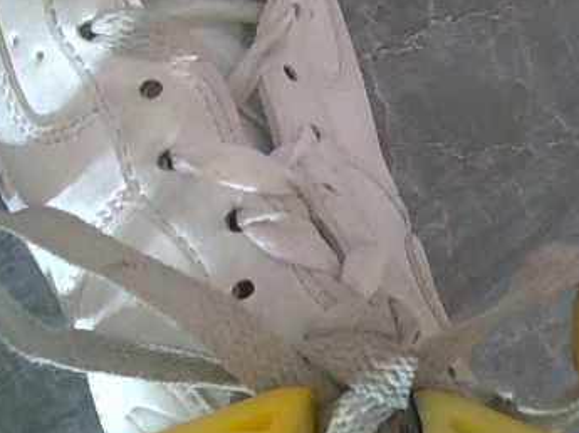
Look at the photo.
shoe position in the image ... (130, 49)
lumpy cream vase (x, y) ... lumpy cream vase not found
